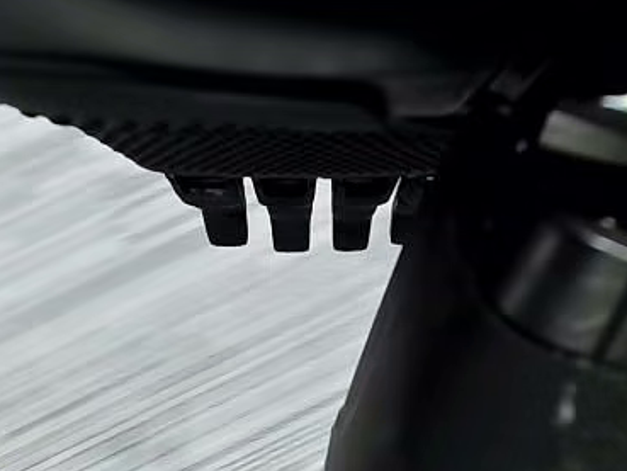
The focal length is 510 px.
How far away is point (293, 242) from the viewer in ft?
0.62

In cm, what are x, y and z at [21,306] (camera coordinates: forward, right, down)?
(70.2, -39.4, 9.8)

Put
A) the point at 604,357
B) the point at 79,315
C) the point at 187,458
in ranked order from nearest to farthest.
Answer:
the point at 604,357 → the point at 187,458 → the point at 79,315

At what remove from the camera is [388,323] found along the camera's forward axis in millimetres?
66

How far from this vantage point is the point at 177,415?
61.2cm

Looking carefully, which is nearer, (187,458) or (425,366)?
(425,366)

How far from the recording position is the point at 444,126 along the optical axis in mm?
64

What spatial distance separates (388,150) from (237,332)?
0.60m

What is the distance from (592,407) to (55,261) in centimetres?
78.1

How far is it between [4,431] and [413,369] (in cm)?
73.0

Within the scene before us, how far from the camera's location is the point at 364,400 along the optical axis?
0.07 m

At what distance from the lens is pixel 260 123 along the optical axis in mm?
68

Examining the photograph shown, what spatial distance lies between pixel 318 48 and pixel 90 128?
3.8 cm

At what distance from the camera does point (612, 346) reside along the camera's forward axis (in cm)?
4.6

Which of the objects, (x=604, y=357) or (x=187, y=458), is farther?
(x=187, y=458)

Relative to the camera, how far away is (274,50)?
0.178ft

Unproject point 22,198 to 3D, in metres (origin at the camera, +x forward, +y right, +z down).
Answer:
(0.781, -0.424, -0.052)

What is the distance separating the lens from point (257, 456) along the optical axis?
0.58m

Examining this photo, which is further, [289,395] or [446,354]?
[289,395]

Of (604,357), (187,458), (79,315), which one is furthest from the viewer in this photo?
(79,315)

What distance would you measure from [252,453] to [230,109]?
58.6cm

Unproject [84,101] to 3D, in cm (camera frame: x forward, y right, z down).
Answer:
(6.5, -2.7, -1.6)

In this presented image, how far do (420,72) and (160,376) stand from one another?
2.118ft
